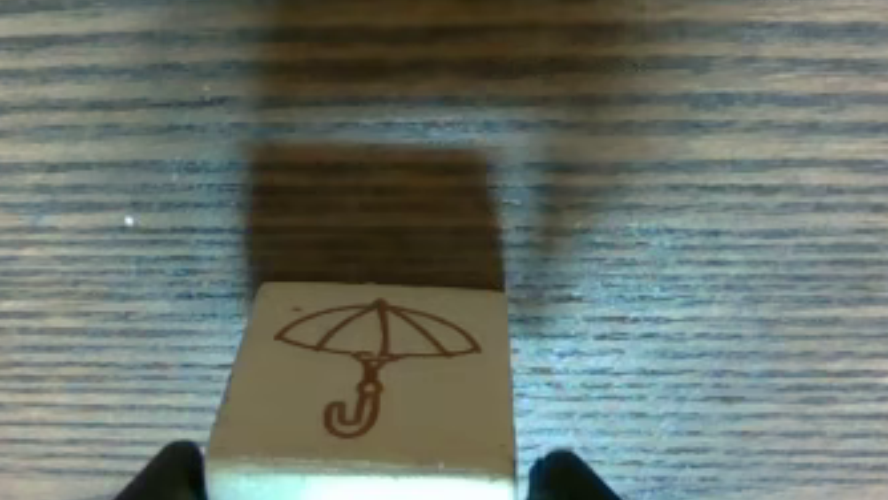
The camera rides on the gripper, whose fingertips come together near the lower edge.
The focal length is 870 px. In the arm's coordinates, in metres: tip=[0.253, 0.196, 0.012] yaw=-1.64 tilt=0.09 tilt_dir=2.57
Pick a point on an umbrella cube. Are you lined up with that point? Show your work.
Umbrella cube: pixel (362, 432)
Where the gripper would land: (392, 494)
Offset right in the image ≈ -0.003 m
Offset up in the image ≈ 0.013 m
Image right, in the arm's axes = (cos(yaw), sin(yaw)) = (cos(-1.64), sin(-1.64)) = (-0.069, -0.998)
Image up, in the arm's axes = (-sin(yaw), cos(yaw)) = (0.998, -0.069)
Move = offset right × image right + offset up × image up = -0.003 × (-0.069, -0.998) + 0.013 × (0.998, -0.069) = (0.013, 0.002) m
Target = tip + move = (0.253, 0.196) + (0.013, 0.002) = (0.266, 0.198) m
Distance to move = √(0.013² + 0.002²) = 0.013 m
Lined up (within 0.02 m)? 0.013 < 0.02, so yes
